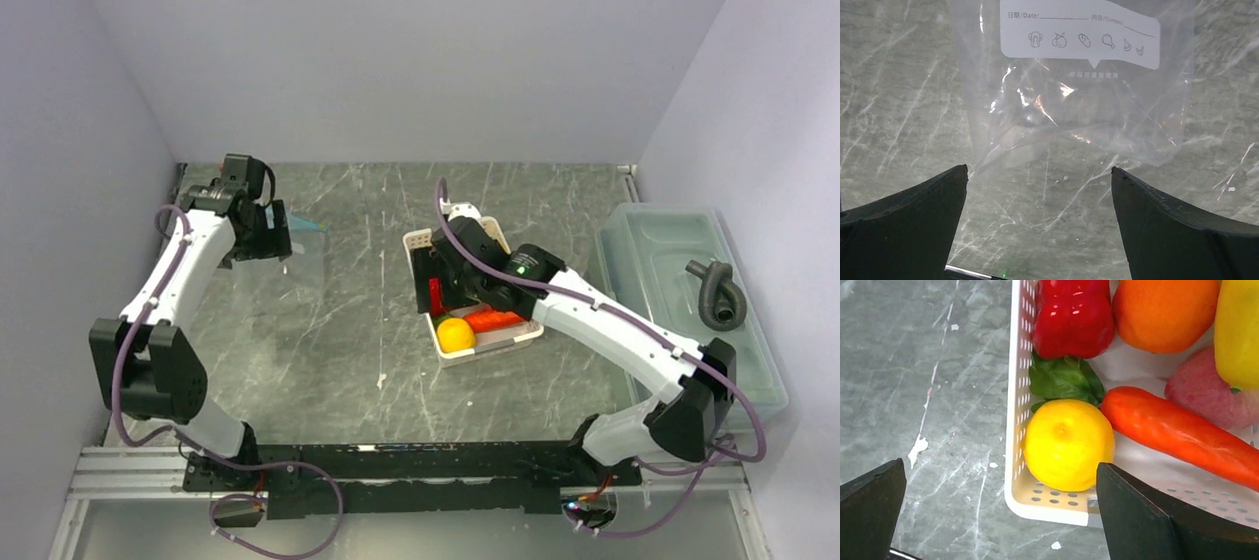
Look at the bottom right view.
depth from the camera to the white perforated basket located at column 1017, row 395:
10.4 inches
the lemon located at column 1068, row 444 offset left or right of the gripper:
right 1.8 inches
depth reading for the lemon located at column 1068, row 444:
10.1 inches
